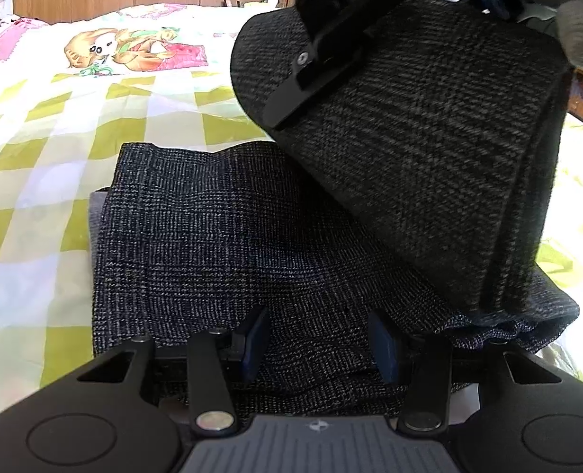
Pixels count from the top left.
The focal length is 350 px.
Depth to point column 557, row 228, please. Give it in metres. Number only.
=> 0.258
camera to point column 277, row 21 longer than camera to point column 393, row 12? Answer yes or no.
=> yes
How do point column 452, row 24 and point column 205, row 99 compare, which is closer to the camera?
=> point column 452, row 24
